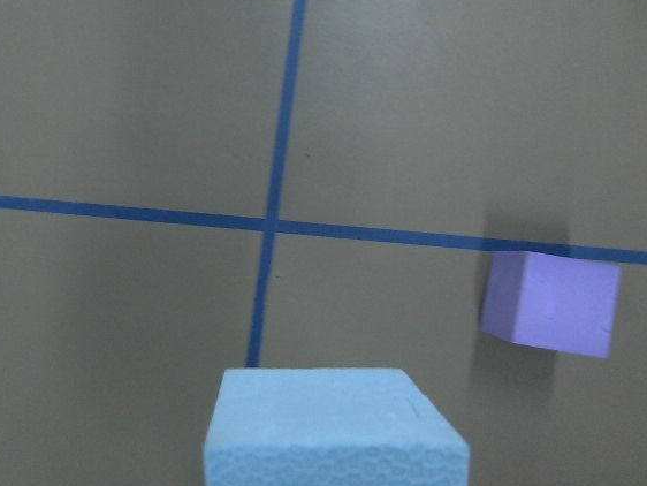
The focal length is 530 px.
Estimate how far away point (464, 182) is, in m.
0.41
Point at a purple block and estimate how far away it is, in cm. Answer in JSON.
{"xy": [552, 302], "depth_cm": 34.1}
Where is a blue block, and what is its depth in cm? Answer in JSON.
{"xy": [294, 433], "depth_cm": 12.6}
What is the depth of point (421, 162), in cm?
40.8
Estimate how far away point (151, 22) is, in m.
0.42
